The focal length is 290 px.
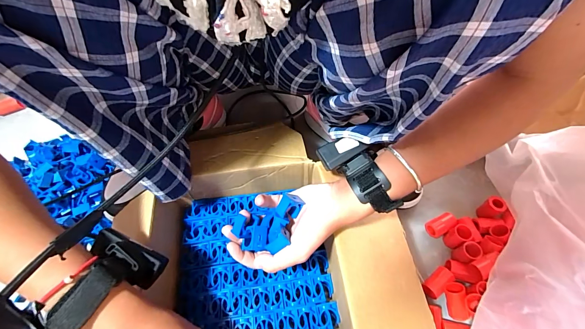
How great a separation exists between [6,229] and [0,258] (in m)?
0.02

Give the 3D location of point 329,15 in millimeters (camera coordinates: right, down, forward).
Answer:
(22, -87, 170)

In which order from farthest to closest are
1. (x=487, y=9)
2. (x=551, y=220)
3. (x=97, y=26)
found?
1. (x=551, y=220)
2. (x=97, y=26)
3. (x=487, y=9)

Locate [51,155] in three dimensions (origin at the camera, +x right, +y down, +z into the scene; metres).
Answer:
(-0.392, -0.014, 0.472)

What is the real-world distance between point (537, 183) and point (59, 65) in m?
0.45

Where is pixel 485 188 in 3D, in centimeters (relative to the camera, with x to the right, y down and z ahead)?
(31.3, 4.0, 47.3)

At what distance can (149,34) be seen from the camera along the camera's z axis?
19.4cm

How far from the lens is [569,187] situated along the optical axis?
327 mm

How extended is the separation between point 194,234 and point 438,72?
352 millimetres

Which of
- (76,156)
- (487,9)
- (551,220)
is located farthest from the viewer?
(76,156)

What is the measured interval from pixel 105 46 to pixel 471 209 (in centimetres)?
49.9

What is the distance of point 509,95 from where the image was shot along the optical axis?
0.25m

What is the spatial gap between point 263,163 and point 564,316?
0.34 meters

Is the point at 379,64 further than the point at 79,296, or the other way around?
the point at 79,296

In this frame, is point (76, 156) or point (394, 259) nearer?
point (394, 259)

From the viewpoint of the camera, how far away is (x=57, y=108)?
18.9 cm

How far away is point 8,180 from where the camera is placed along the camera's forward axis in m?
0.24

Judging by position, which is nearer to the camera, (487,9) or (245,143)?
(487,9)

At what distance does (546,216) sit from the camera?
0.30 meters

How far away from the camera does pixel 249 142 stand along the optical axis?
1.371ft

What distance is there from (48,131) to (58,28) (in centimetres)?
62.0

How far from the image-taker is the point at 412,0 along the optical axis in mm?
137

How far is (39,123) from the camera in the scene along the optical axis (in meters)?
0.61
